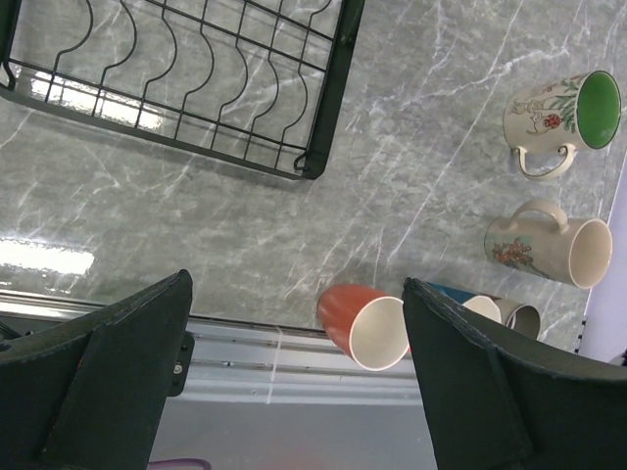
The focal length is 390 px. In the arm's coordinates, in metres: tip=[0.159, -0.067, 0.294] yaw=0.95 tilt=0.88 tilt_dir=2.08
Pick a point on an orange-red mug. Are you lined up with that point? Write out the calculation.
Orange-red mug: pixel (364, 326)
Where the gripper would land, going straight down: (184, 225)
Offset right in the image: about 0.202 m
Offset up in the image: about -0.126 m
Image right, in the arm's axes = (cos(yaw), sin(yaw)) = (cos(0.95), sin(0.95)) = (0.582, 0.813)
Image up, in the arm's axes = (-sin(yaw), cos(yaw)) = (-0.813, 0.582)
Move = offset right * image right + offset up * image up = 0.202 * (0.582, 0.813) + (-0.126) * (-0.813, 0.582) = (0.220, 0.091) m
New position = tip + move = (0.159, -0.067) + (0.220, 0.091) = (0.379, 0.024) m
Length of the move = sqrt(0.220^2 + 0.091^2) = 0.238 m
Lined up (within 0.02 m)? 0.238 >= 0.02, so no
